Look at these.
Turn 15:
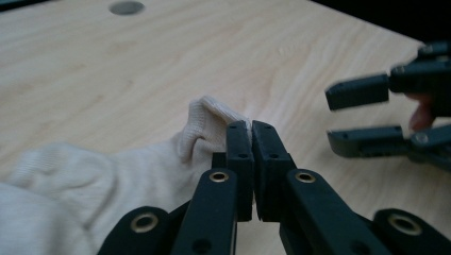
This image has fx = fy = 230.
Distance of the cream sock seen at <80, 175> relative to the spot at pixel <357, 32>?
392 mm.
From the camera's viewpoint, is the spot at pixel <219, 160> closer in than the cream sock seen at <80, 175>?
Yes.
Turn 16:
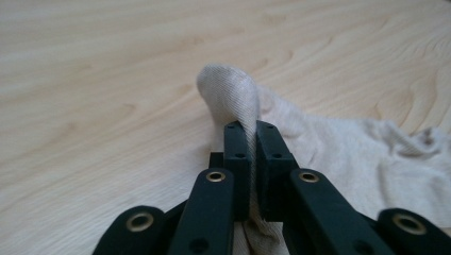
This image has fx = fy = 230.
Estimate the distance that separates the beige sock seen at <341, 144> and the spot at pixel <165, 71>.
160 mm.
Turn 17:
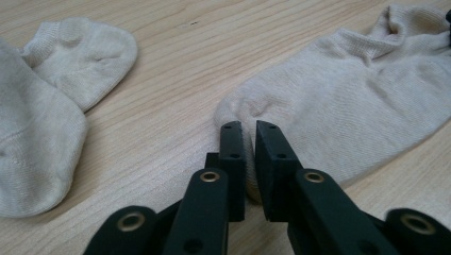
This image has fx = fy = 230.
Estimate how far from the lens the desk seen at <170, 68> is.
149 mm.
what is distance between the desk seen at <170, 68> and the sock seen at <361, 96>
111 mm.
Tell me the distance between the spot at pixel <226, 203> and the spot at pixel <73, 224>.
82 mm.
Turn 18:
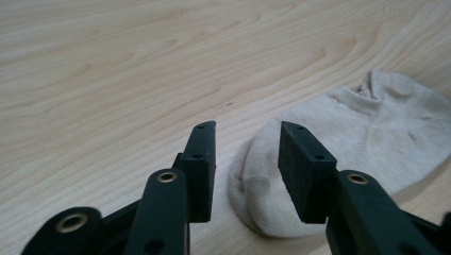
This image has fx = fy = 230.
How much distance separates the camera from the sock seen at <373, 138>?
177 mm.
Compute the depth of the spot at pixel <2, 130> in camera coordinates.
176 mm.
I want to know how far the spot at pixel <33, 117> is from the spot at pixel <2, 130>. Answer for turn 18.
21 mm.
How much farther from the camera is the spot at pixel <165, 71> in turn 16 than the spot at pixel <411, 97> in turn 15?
45 mm.
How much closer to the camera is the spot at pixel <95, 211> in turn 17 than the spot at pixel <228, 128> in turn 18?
78 mm.
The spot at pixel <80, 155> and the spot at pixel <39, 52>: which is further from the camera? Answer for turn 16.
The spot at pixel <39, 52>.
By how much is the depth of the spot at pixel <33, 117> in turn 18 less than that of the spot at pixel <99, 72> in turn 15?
69 mm.
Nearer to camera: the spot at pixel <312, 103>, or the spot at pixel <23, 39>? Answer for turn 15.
The spot at pixel <312, 103>.
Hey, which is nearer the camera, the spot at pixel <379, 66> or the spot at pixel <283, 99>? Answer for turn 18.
The spot at pixel <283, 99>.
